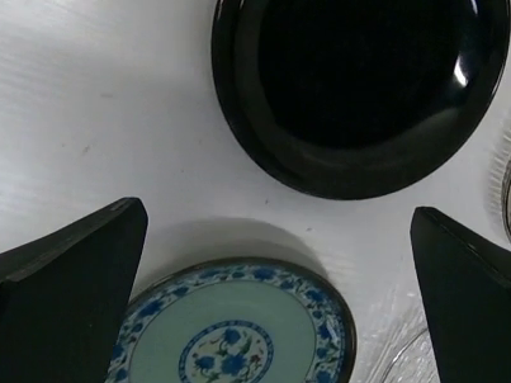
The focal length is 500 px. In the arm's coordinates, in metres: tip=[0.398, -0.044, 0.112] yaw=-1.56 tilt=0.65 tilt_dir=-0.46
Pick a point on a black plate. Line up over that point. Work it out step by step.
Black plate: at (362, 38)
Going straight down, the gripper lands at: (217, 132)
Error right in the picture ≈ 0.068 m
Error up in the picture ≈ 0.043 m
Picture right, in the arm's axes = (cos(yaw), sin(yaw)) = (cos(-1.56), sin(-1.56)) = (0.011, -1.000)
Picture up, in the arm's axes = (-sin(yaw), cos(yaw)) = (1.000, 0.011)
Move = error right × picture right + error up × picture up = 0.068 × (0.011, -1.000) + 0.043 × (1.000, 0.011) = (0.044, -0.068) m
Target = tip + move = (0.398, -0.044) + (0.044, -0.068) = (0.442, -0.112) m
Distance to move = √(0.044² + (-0.068)²) = 0.081 m
Lined up already (within 0.02 m)? 0.081 ≥ 0.02, so no
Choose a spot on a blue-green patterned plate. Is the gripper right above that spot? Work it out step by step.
Blue-green patterned plate: at (232, 362)
Going straight down, the gripper lands at: (217, 132)
Error right in the picture ≈ 0.004 m
Error up in the picture ≈ -0.135 m
Picture right, in the arm's axes = (cos(yaw), sin(yaw)) = (cos(-1.56), sin(-1.56)) = (0.011, -1.000)
Picture up, in the arm's axes = (-sin(yaw), cos(yaw)) = (1.000, 0.011)
Move = error right × picture right + error up × picture up = 0.004 × (0.011, -1.000) + (-0.135) × (1.000, 0.011) = (-0.135, -0.005) m
Target = tip + move = (0.398, -0.044) + (-0.135, -0.005) = (0.263, -0.049) m
Distance to move = √((-0.135)² + (-0.005)²) = 0.135 m
Lined up (within 0.02 m)? 0.135 ≥ 0.02, so no
